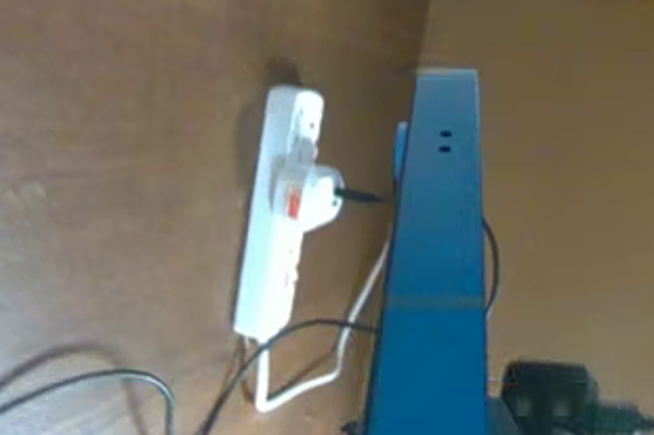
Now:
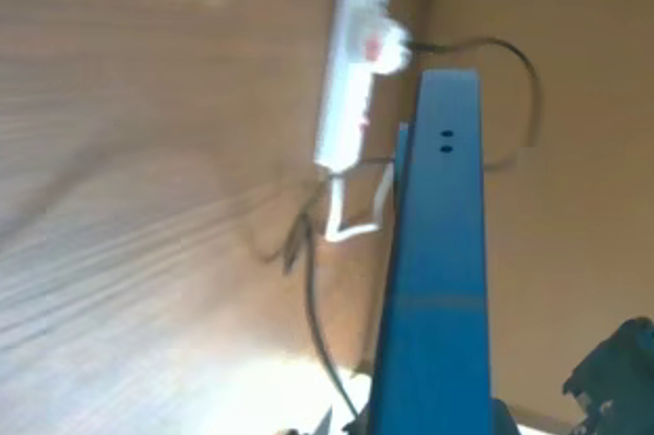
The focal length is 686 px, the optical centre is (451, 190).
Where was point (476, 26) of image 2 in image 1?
hidden
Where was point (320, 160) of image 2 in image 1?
[241, 329]
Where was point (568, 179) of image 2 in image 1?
[564, 312]
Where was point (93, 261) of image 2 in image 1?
out of view
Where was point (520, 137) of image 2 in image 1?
[509, 264]
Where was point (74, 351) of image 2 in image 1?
out of view
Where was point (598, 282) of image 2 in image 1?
hidden
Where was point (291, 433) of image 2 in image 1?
out of view
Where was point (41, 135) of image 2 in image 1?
out of view
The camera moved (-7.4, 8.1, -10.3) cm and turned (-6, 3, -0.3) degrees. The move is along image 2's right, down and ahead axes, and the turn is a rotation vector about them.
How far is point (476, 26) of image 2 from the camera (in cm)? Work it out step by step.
Match in image 1: hidden, so can't triangulate
Estimated depth ≈ 101.0 cm
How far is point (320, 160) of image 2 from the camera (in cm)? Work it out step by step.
Match in image 1: (241, 329)
Lens distortion: small
With the camera's turn undone = (241, 329) rotated by (6, -3, 0.3) degrees = (204, 256)
Parallax in x = 204 - 320 = -116 px
Pixels from centre = 204 - 451 = -247 px
Depth = (focal length × move right - pixels from centre × move ahead) / parallax = (686 × (-7.4) - (-247) × (-10.3)) / (-116) = (-5076.4 - 2544.1) / (-116) = -7620.5 / (-116) = 65.7 cm
